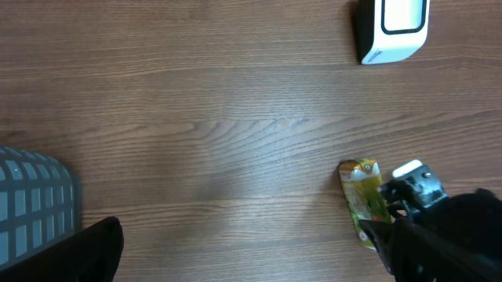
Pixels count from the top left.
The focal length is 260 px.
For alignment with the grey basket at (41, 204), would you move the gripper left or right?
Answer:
The answer is left.
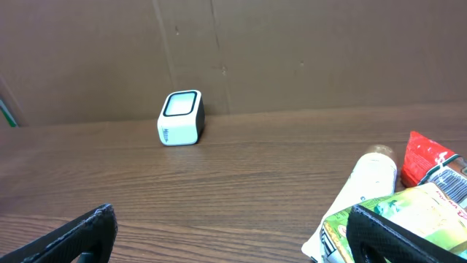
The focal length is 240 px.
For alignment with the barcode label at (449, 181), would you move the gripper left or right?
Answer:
The answer is right.
